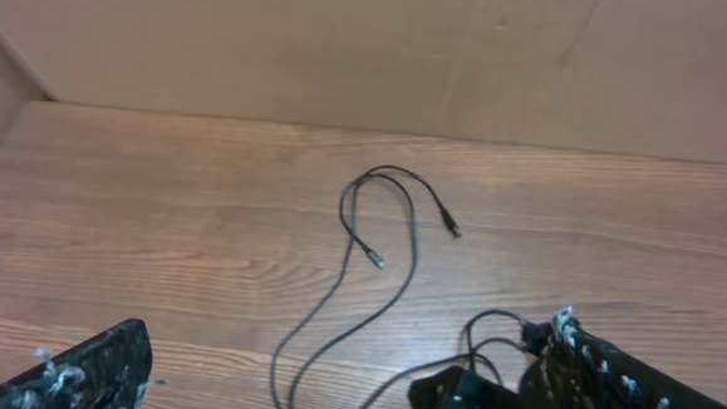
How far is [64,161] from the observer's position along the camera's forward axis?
65.9 centimetres

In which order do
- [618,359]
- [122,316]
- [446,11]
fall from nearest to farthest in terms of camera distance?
1. [618,359]
2. [446,11]
3. [122,316]

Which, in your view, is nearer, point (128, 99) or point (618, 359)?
point (618, 359)

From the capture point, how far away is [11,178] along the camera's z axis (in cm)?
64.0

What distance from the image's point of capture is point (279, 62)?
596 millimetres

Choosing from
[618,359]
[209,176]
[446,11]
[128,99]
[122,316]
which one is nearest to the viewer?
[618,359]

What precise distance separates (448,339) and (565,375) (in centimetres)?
48.3

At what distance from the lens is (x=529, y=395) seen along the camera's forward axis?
0.229 metres

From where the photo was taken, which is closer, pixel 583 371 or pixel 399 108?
pixel 583 371

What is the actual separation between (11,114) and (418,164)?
720 millimetres

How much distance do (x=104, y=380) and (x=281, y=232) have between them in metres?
0.540

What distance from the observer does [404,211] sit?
0.635m

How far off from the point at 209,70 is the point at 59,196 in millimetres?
310

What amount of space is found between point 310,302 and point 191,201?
252 millimetres

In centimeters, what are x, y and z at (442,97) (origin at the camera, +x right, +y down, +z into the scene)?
(12.1, -16.5, 62.6)

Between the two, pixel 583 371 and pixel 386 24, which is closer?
pixel 583 371

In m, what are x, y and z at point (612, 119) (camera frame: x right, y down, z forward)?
(0.383, -0.131, 0.633)

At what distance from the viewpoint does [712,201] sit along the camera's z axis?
2.166 feet

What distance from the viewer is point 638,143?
675mm

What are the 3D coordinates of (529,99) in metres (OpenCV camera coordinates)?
(0.249, -0.158, 0.615)

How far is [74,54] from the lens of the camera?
0.622 metres

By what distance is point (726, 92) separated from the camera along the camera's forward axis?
1.862 feet

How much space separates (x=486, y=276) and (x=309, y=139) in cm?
35.9
